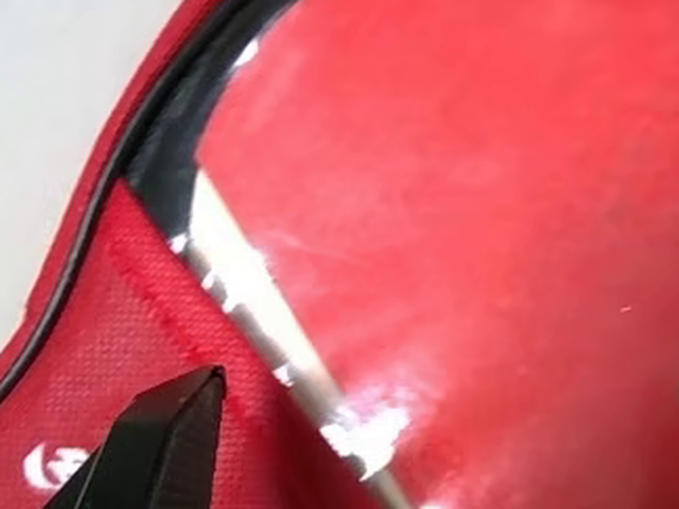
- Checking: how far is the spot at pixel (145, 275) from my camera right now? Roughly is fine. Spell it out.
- One hundred fifty-seven millimetres.
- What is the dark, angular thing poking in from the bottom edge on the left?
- A gripper finger
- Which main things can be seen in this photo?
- A red fabric case, a shiny red round-edged surface, a black gripper tip
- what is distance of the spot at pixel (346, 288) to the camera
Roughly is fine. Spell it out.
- One hundred fifty-six millimetres.
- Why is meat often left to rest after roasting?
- Resting helps the meat keep its juices when it is sliced.
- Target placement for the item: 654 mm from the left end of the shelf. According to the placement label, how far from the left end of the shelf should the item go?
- 654 mm
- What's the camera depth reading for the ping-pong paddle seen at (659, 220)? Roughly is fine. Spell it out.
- One hundred fifty-two millimetres.
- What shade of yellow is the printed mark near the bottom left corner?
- It's white, not yellow
